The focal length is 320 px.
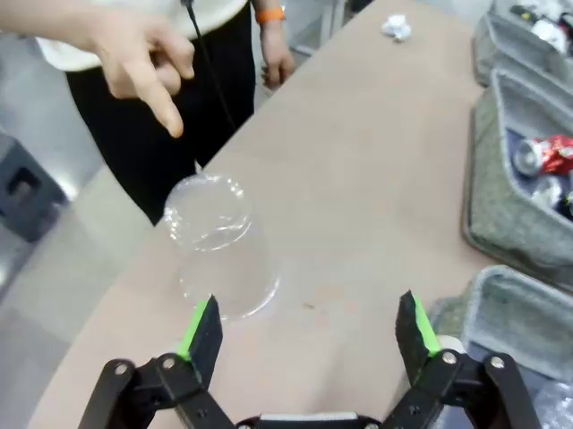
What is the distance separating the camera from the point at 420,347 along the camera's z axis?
104mm

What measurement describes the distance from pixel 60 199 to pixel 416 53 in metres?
1.684

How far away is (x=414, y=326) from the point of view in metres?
0.115

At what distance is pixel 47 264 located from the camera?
1204mm

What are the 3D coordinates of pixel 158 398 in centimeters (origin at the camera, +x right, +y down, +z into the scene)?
(-4.4, 5.9, 9.0)

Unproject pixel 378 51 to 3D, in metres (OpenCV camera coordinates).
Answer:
(0.158, -0.305, 0.517)

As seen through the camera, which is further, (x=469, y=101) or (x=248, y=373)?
(x=469, y=101)

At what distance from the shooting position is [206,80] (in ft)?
1.534

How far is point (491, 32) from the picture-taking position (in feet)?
1.488

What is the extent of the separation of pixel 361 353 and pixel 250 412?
103 mm

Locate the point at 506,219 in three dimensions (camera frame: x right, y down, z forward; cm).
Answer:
(20.2, 0.0, 25.7)

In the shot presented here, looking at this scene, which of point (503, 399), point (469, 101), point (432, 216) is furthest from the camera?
point (469, 101)

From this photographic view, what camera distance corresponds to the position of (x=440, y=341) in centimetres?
10.5

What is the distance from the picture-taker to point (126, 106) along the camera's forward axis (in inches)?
15.25

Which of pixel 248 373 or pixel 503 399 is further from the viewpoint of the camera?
pixel 248 373

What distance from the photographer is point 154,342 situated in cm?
24.6

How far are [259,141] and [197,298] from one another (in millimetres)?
199

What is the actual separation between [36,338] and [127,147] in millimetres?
1199

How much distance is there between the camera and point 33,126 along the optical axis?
151.9cm

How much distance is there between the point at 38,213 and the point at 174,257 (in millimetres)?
1498

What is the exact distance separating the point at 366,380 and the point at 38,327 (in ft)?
4.774

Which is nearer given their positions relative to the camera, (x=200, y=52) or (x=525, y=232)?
(x=525, y=232)

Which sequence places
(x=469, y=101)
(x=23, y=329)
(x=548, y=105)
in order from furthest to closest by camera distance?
1. (x=23, y=329)
2. (x=469, y=101)
3. (x=548, y=105)
